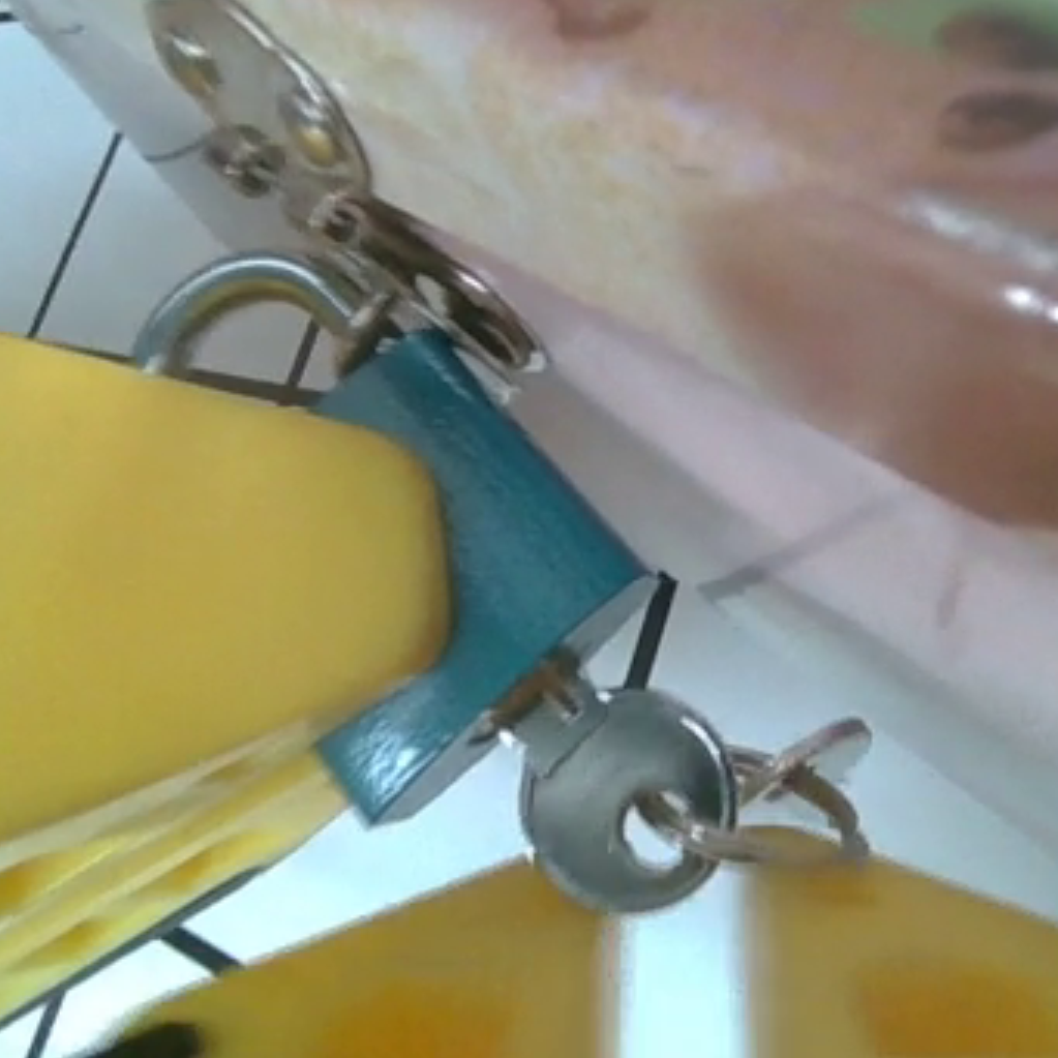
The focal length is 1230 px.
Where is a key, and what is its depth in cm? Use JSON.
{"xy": [612, 749], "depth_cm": 8.4}
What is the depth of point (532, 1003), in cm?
6.7
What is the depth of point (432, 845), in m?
0.19
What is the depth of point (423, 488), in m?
0.08
